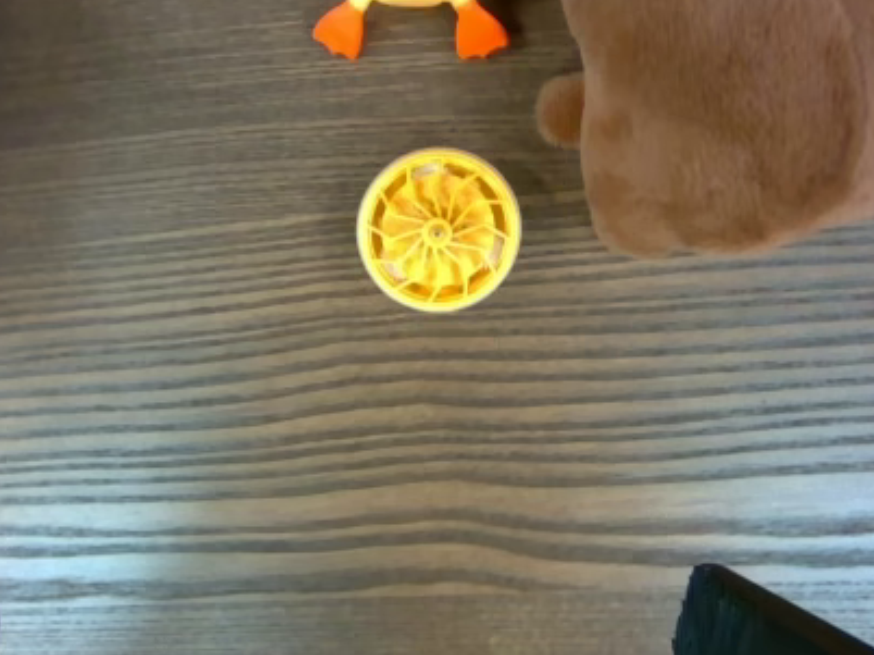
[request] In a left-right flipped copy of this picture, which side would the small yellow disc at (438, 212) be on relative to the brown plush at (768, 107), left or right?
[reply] right
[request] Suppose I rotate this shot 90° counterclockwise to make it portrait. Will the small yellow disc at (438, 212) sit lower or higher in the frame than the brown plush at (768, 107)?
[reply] lower
